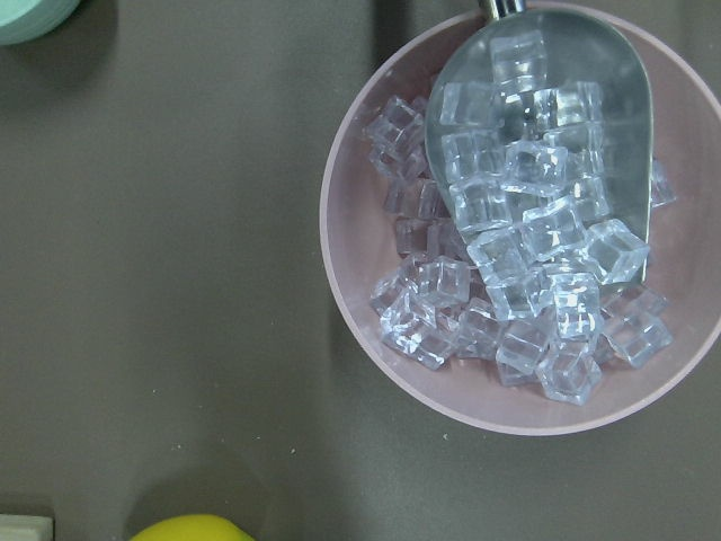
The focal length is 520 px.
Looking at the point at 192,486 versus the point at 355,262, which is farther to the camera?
the point at 192,486

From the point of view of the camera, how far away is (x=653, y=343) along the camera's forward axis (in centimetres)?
26.0

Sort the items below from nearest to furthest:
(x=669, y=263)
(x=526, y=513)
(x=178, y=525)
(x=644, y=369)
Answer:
1. (x=644, y=369)
2. (x=669, y=263)
3. (x=178, y=525)
4. (x=526, y=513)

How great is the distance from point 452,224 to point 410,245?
0.04 m

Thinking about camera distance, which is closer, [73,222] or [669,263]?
[669,263]

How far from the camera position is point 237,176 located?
0.34m

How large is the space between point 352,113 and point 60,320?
0.787 feet

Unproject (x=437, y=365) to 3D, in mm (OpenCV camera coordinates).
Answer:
(40, 52, 277)

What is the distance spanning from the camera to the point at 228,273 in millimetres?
338

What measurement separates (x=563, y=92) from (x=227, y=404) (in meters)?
0.27

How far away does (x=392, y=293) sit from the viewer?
0.916ft

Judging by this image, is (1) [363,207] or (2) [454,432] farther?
(2) [454,432]

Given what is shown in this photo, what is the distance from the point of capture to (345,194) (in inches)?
10.58

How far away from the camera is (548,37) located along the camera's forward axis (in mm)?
237

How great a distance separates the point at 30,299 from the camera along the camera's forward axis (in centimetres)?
33.8

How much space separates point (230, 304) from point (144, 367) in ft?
0.23

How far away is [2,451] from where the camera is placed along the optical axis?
0.34 m

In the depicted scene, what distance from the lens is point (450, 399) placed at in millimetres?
255

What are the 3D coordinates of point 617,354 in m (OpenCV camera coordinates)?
(0.130, 0.043, 0.264)

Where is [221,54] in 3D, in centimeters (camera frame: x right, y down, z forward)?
(-9.1, -13.9, 33.8)

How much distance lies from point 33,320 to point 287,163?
19.5cm

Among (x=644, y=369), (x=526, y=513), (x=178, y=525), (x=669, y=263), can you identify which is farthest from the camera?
(x=526, y=513)

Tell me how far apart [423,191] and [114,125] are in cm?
20.6
